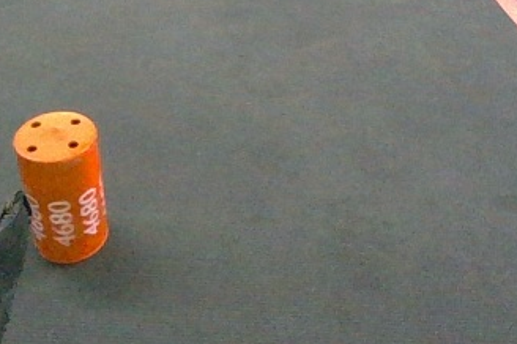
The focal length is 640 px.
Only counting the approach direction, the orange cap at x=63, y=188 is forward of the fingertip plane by 19.2 centimeters.
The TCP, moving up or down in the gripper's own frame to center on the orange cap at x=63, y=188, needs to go 15.3 centimeters down.
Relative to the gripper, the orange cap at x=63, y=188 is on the left.
